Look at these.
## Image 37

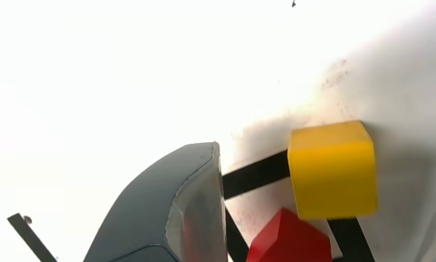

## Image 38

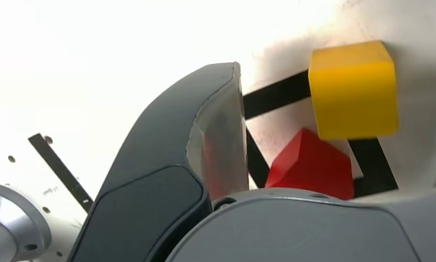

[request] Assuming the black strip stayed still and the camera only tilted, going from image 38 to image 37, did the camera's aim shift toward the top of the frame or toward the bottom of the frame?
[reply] toward the top of the frame
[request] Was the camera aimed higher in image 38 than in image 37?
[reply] no
